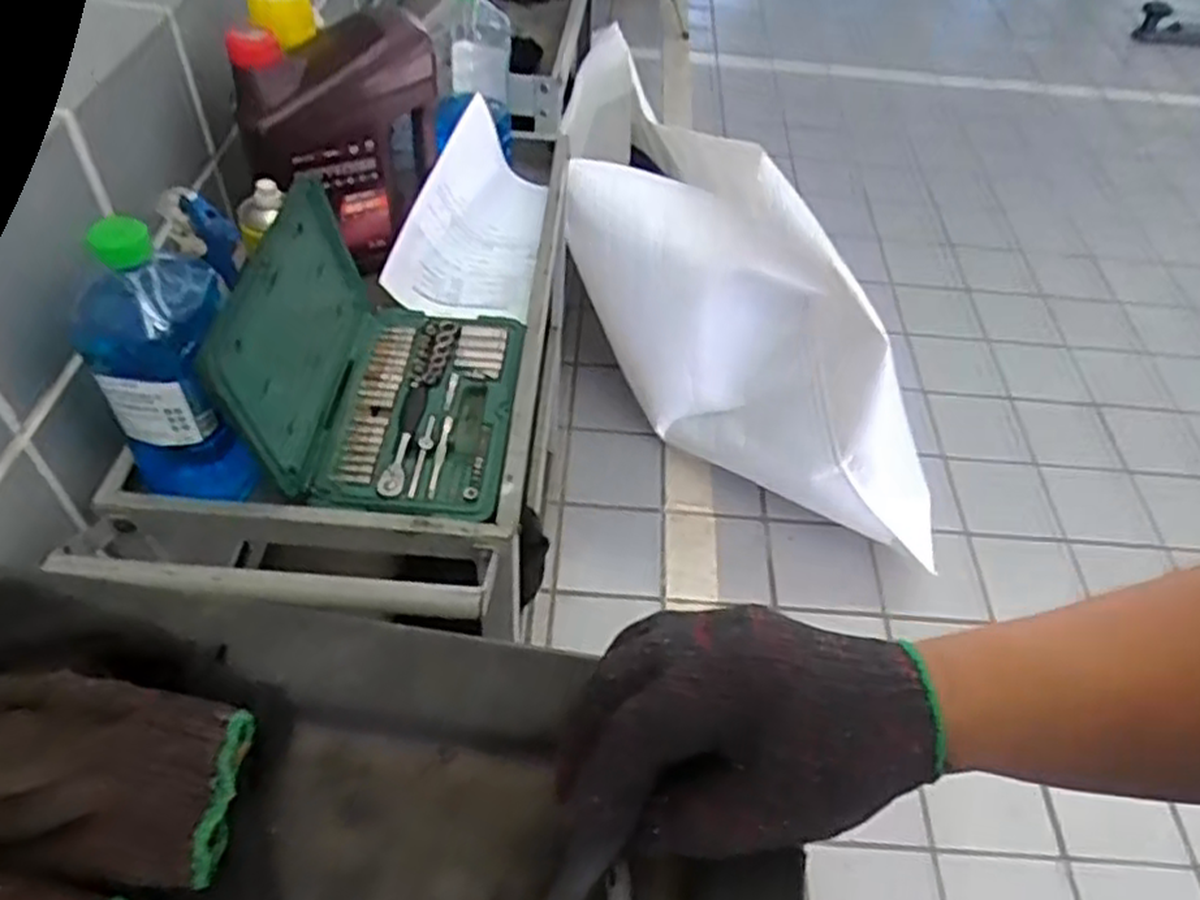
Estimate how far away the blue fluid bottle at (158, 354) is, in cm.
69.0
